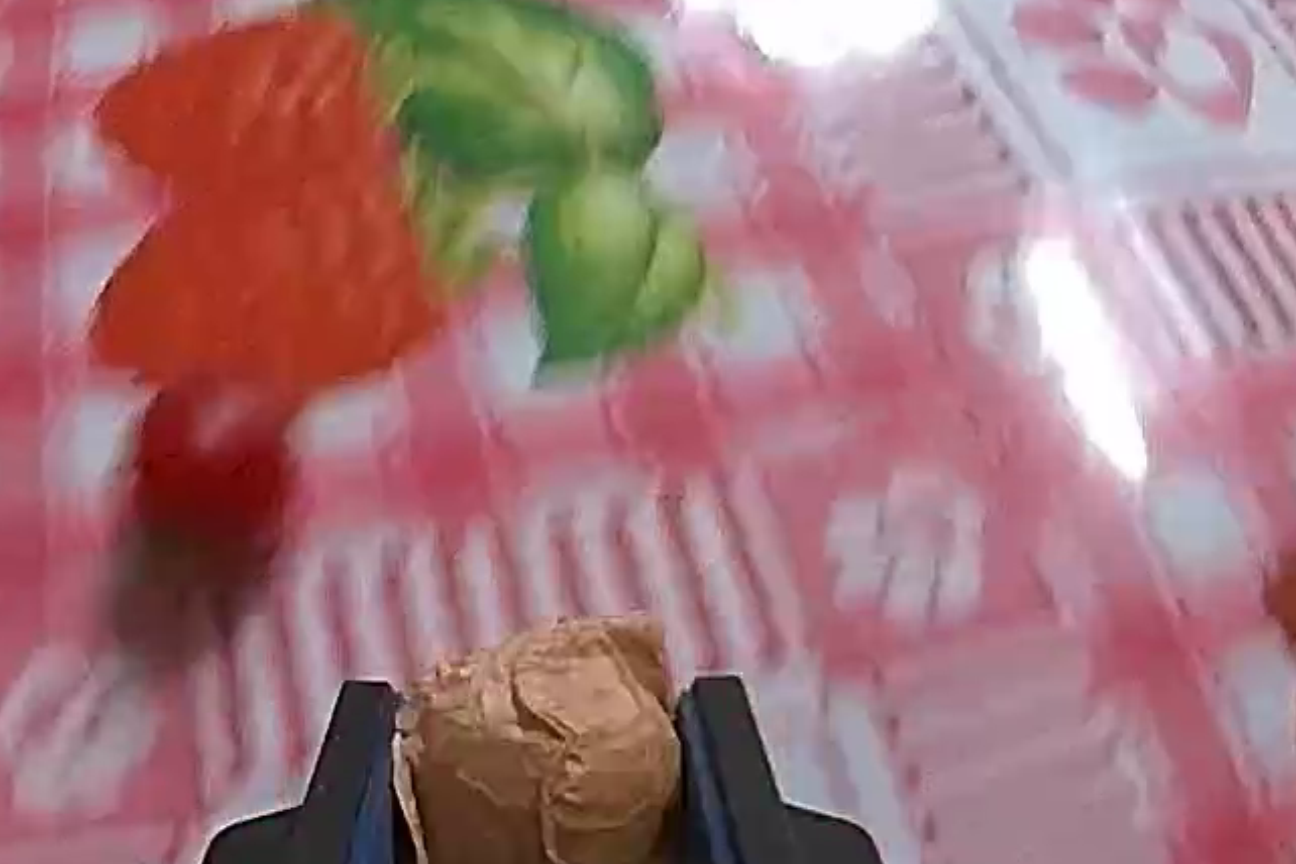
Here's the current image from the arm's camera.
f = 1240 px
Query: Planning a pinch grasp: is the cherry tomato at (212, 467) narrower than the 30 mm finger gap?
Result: yep
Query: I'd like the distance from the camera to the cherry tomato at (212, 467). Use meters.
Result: 0.127 m
